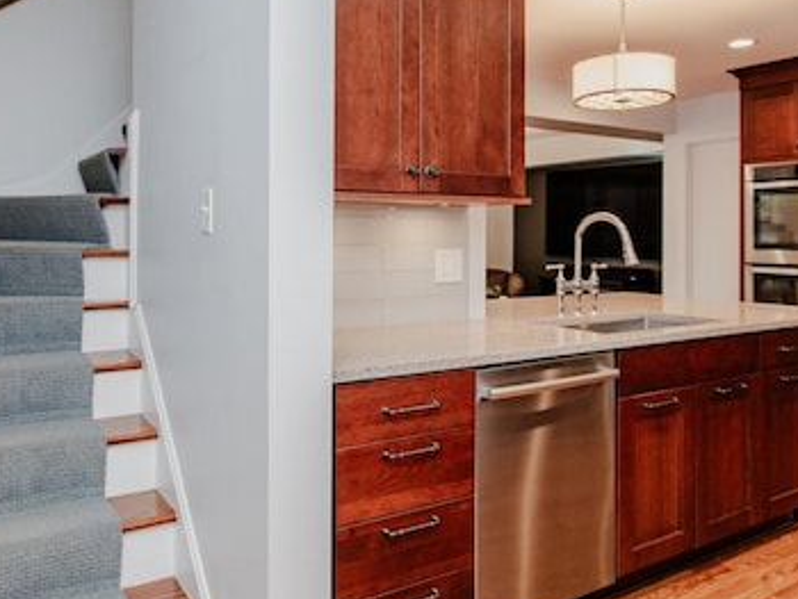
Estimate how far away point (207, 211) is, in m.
1.964
